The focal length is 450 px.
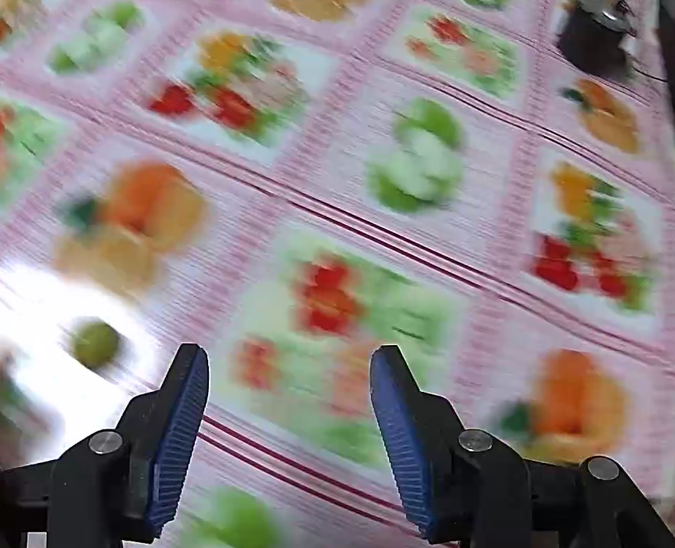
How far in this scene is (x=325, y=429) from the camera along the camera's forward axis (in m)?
0.189

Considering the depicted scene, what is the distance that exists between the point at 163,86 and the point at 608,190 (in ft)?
0.981

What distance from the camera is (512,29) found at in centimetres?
33.0

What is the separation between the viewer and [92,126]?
0.765 feet

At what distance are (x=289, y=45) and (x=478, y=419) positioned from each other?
25.6 centimetres

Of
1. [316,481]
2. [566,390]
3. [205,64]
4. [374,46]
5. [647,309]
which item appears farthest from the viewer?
[374,46]

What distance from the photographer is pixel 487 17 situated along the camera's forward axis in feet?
1.086

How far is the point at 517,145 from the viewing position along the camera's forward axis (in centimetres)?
26.5

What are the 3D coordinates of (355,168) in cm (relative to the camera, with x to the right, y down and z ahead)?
(1.1, -5.8, 24.4)

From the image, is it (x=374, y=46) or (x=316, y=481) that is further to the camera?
(x=374, y=46)

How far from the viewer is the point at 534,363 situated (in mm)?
211

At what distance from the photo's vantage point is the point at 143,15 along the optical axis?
10.83 inches

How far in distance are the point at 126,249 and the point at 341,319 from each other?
0.111m

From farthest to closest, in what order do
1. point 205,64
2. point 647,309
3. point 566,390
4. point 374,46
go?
point 374,46 → point 205,64 → point 647,309 → point 566,390

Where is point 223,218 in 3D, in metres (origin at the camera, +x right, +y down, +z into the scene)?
(-0.057, -0.028, 0.221)

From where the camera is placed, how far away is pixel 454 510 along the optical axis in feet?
0.223

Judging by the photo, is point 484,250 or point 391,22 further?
point 391,22

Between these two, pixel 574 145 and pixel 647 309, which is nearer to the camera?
pixel 647 309

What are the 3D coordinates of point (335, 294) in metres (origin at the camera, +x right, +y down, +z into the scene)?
(-0.001, 0.010, 0.214)

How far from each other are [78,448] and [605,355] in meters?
0.245

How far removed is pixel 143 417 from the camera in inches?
3.27

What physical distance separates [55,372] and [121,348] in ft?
0.118

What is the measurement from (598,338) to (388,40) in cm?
24.1
